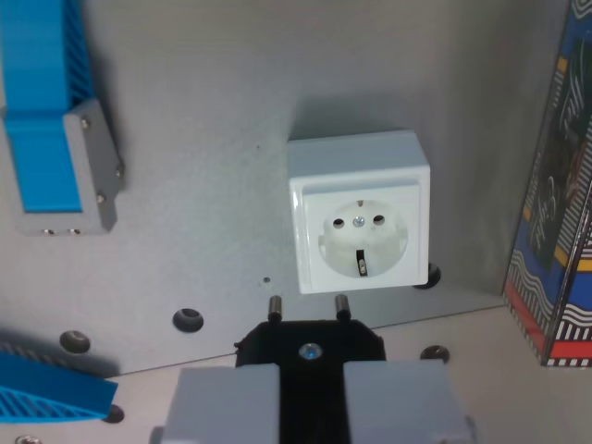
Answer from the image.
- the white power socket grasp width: 59 millimeters.
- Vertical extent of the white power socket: 53 millimeters.
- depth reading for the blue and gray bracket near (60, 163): 242 millimeters.
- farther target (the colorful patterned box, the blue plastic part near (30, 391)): The blue plastic part.
